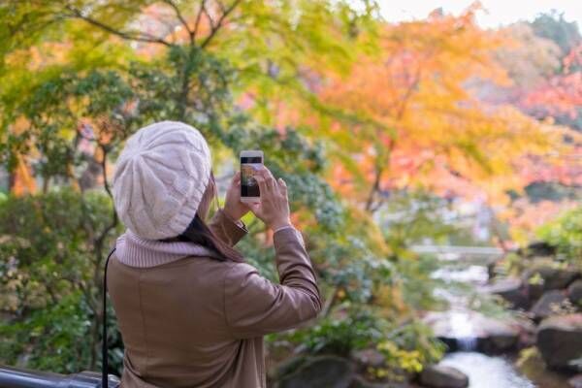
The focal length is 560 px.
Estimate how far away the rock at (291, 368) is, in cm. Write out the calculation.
Edges: (272, 376), (309, 356)
True span ≈ 34.8 cm
Span in the image = √((309 − 272)² + (376 − 356)²) = 42 px
Depth = focal length × true span ÷ span in the image = 560 × 34.8 ÷ 42 = 464.0 cm
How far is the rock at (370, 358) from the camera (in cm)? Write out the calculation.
Edges: (352, 357), (384, 357)
True span ≈ 27.6 cm
Span in the image = 384 − 352 = 32 px
Depth = focal length × true span ÷ span in the image = 560 × 27.6 ÷ 32 = 483.0 cm
